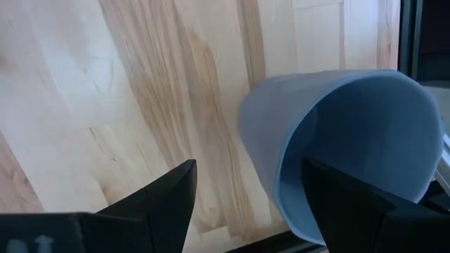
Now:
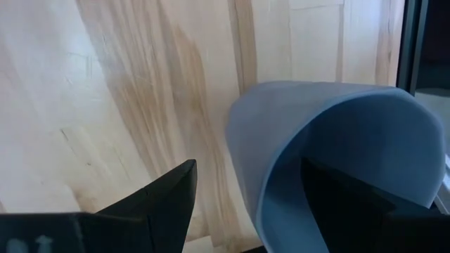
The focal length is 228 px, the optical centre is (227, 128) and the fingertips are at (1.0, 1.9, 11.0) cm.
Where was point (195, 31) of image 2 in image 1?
[208, 33]
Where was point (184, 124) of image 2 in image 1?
[200, 119]
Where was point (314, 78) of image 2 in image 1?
[318, 69]
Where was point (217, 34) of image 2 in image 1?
[227, 34]
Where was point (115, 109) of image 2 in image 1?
[137, 107]
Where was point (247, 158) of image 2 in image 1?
[260, 147]
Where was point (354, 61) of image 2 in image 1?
[355, 54]
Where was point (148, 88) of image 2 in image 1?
[166, 87]
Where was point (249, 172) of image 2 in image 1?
[263, 161]
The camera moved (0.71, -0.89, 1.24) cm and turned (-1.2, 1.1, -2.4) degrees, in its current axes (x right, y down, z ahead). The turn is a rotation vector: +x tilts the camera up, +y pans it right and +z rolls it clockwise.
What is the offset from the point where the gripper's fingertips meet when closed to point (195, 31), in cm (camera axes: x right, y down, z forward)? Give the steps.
Match in image 1: (208, 33)
Lens distortion: small
Without the rotation = (208, 33) rotated by (1.2, -1.1, 2.4) degrees = (208, 26)
Shift in x = 208 − 195 = 13 px
Pixels from centre = 208 − 227 = -19 px
Depth = (focal length × move right − pixels from centre × move ahead) / shift = (228 × 0.71 − (-19) × 1.24) / 13 = (161.88 − (-23.56)) / 13 = 185.44 / 13 = 14.3 cm
Right of the camera = (x − centre x) × depth / focal length = (195 − 227) × 14.3 / 228 = -2.0 cm
Down from the camera = (y − centre y) × depth / focal length = (31 − 128) × 14.3 / 228 = -6.1 cm
Offset = (right, down, depth) − fingertips = (-2.0, -6.1, 14.3) − (1.0, 1.9, 11.0) = (-3.0, -8.0, 3.3) cm
Between the fingers? no
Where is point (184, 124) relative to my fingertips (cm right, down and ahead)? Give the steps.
Match in image 1: (200, 119)
Lens distortion: small
Without the rotation = (200, 119) rotated by (1.2, -1.1, 2.4) degrees = (196, 113)
Shift in x = 196 − 184 = 12 px
Pixels from centre = 196 − 227 = -31 px
Depth = (focal length × move right − pixels from centre × move ahead) / shift = (228 × 0.71 − (-31) × 1.24) / 12 = (161.88 − (-38.44)) / 12 = 200.32 / 12 = 16.7 cm
Right of the camera = (x − centre x) × depth / focal length = (184 − 227) × 16.7 / 228 = -3.1 cm
Down from the camera = (y − centre y) × depth / focal length = (124 − 128) × 16.7 / 228 = -0.3 cm
Offset = (right, down, depth) − fingertips = (-3.1, -0.3, 16.7) − (1.0, 1.9, 11.0) = (-4.1, -2.2, 5.7) cm
Between the fingers? no
